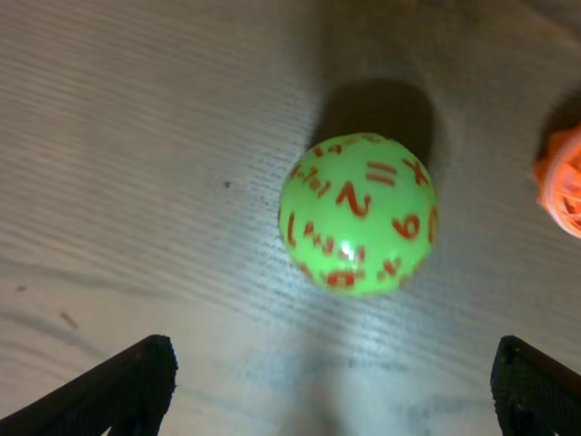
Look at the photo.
With the spot at pixel (309, 234) set to zero depth, the spot at pixel (191, 159) sits at 6.6 centimeters.
Measured point to point, the spot at pixel (309, 234) and the spot at pixel (191, 159) are 9.4 centimeters apart.
As far as I can tell, the spot at pixel (571, 148) is 14.7 centimeters from the camera.
Relative to the camera, the spot at pixel (362, 44) sits at a depth of 17.0 centimeters.
In this photo, of the spot at pixel (136, 383) and the spot at pixel (372, 113), the one closer to the camera is the spot at pixel (136, 383).
Measured in 3D, the distance from the spot at pixel (571, 148) to the spot at pixel (372, 113) is 8.4 centimeters.
